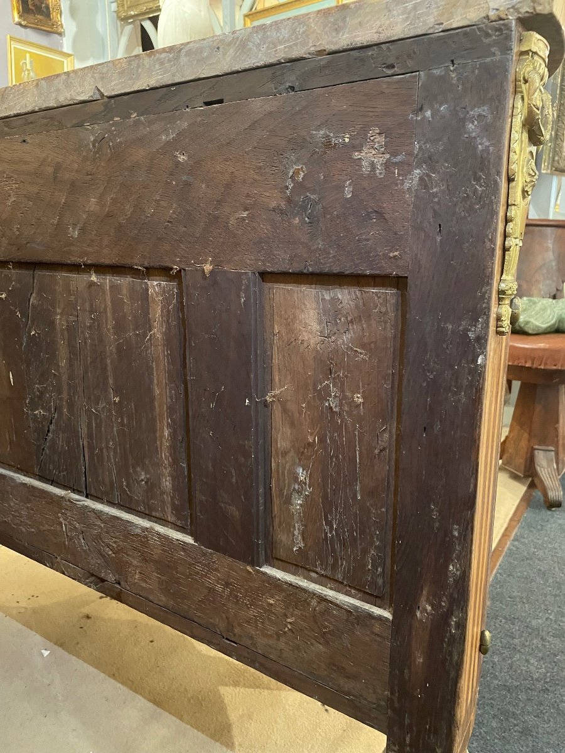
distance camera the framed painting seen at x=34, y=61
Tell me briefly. The framed painting seen at x=34, y=61 lies at roughly 4.26 metres from the camera.
